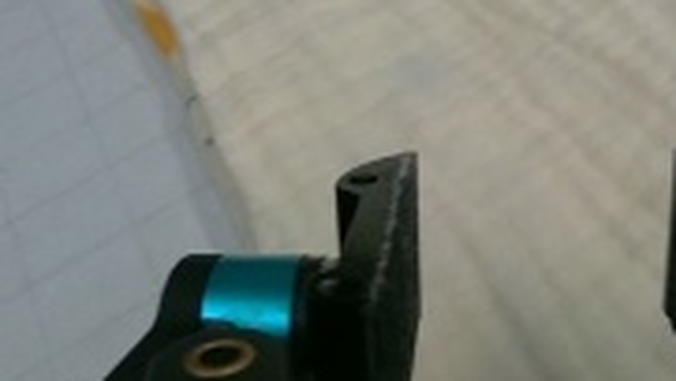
**Question:** how far is point (647, 267) from point (244, 334) in real life
**Answer:** 8.9 cm

**Question:** how far is point (640, 225) from point (599, 225) in real life
**Answer:** 0.8 cm

**Question:** how far is point (267, 117) from point (509, 42) in real life
**Answer:** 5.8 cm

**Question:** Is point (647, 267) nearer to the point the photo was taken from than point (509, 42)? Write 1 for yes and 0 for no.
**Answer:** 1

